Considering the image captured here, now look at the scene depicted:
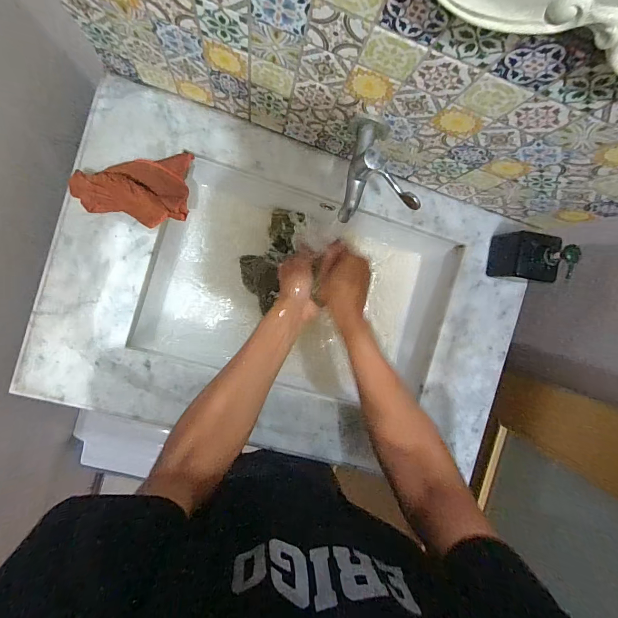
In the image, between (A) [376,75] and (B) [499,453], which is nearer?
(A) [376,75]

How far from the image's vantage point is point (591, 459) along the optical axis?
535mm

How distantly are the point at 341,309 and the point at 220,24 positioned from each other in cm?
34.4

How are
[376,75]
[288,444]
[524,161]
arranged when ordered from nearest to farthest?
1. [376,75]
2. [524,161]
3. [288,444]

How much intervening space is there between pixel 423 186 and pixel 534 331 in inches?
13.73

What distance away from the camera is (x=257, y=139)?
0.492 meters

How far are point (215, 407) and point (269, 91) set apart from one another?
36.7cm

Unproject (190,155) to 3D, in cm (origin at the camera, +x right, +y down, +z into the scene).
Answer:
(-16.9, -21.8, 48.5)

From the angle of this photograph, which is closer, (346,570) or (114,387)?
(346,570)

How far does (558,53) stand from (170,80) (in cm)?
41.6

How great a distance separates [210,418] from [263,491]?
215 millimetres

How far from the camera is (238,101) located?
1.447 ft

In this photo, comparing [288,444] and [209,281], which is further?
[209,281]

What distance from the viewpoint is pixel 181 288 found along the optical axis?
61.8 cm

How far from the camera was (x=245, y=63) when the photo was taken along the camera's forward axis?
354 millimetres

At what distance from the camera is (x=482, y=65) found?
0.270 meters

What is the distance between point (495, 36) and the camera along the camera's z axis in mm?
242

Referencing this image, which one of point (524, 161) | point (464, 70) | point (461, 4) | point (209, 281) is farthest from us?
point (209, 281)

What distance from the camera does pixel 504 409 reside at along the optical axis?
668 mm

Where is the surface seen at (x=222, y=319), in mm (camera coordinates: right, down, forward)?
(-160, 18, 642)

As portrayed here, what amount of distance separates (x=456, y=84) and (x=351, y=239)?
1.234 ft

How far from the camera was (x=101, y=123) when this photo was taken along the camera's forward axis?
46.0cm

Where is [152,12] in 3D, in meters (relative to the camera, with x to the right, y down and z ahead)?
(-0.148, -0.280, 0.315)
